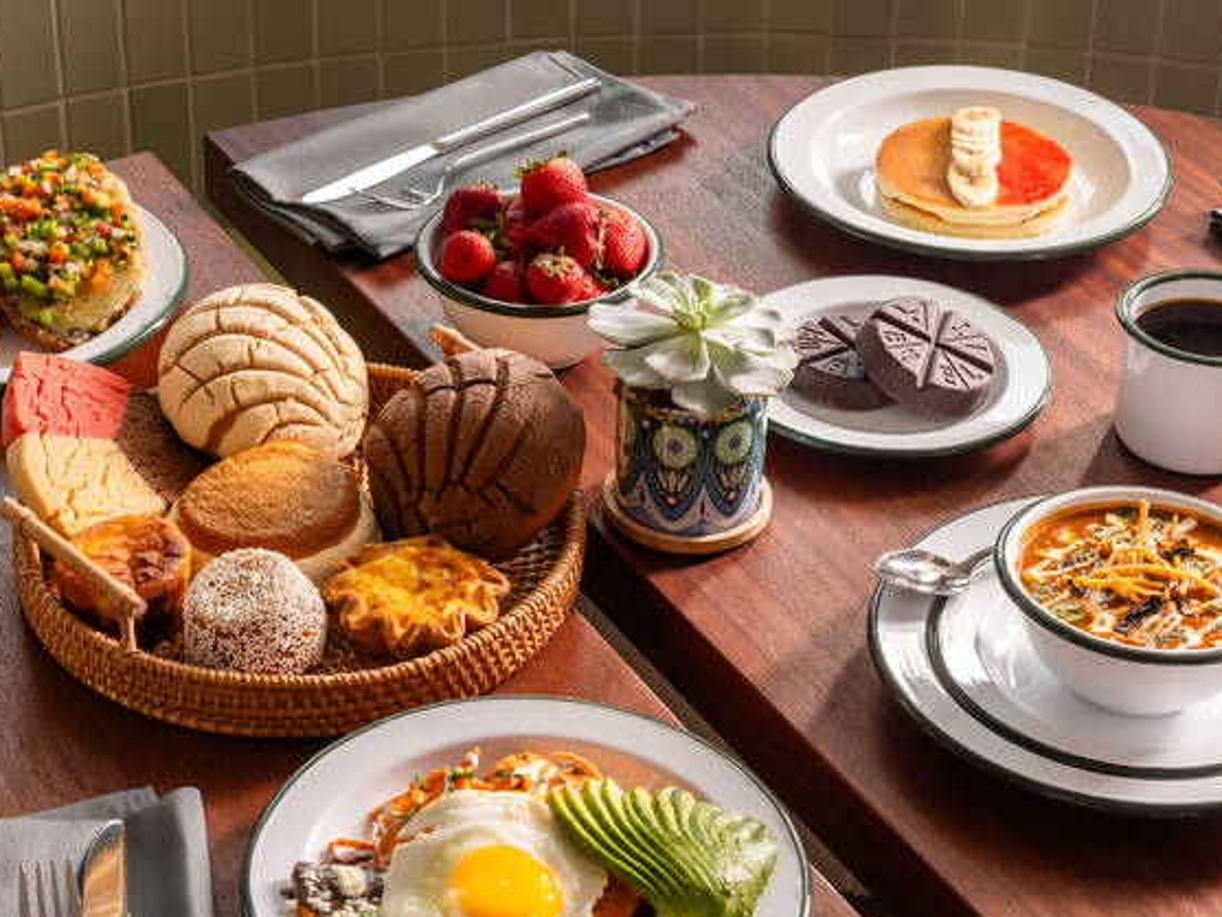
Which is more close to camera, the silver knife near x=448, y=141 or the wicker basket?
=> wicker basket
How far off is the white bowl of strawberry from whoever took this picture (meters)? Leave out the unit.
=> 1.37
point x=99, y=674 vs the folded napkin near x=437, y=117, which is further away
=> folded napkin near x=437, y=117
